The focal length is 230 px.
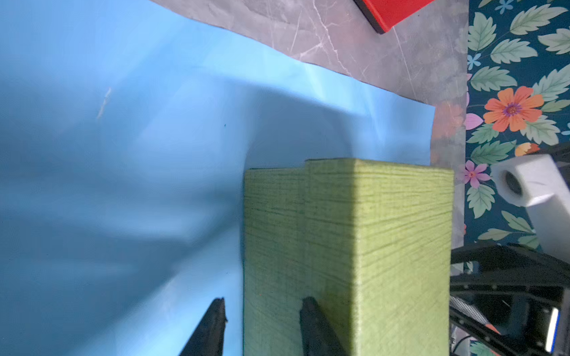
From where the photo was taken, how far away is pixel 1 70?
0.070 metres

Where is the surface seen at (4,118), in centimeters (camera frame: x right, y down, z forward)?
(-9.7, -2.0, 7.0)

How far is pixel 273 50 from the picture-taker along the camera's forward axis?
0.153 meters

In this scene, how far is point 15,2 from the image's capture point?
0.072m

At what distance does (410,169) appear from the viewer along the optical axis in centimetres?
12.1

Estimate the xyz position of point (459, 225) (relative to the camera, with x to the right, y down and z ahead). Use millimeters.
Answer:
(381, 98, 528)

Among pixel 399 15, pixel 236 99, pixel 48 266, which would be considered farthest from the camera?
pixel 399 15

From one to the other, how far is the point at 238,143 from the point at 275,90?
0.152 feet

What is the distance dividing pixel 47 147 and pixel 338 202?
11.3 cm

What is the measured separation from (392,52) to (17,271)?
34.6cm

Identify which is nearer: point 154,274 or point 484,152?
point 154,274

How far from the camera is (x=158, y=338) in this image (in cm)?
10.6

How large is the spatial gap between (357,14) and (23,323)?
297mm

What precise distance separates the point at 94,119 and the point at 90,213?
0.036 m

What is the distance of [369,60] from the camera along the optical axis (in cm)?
24.1

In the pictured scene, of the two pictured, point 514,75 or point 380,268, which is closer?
point 380,268

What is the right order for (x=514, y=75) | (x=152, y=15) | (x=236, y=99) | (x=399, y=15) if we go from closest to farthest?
1. (x=152, y=15)
2. (x=236, y=99)
3. (x=399, y=15)
4. (x=514, y=75)

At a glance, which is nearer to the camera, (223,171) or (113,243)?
(113,243)

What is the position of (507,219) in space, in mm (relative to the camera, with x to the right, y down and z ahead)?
(504, 89, 555)

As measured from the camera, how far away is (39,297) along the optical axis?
0.077 metres

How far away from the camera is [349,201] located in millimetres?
89

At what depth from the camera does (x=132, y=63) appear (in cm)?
9.6

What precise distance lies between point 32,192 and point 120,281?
1.87 inches
